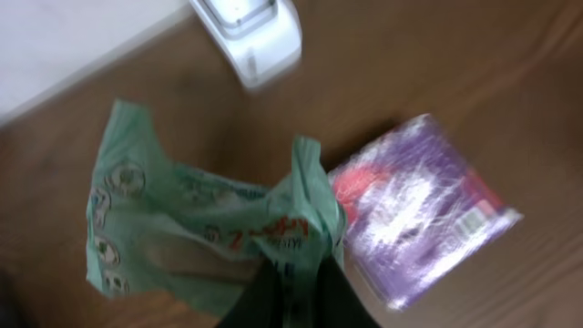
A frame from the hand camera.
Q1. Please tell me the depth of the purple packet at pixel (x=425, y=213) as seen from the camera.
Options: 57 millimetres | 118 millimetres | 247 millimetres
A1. 247 millimetres

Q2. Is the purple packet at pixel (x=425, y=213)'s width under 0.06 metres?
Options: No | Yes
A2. No

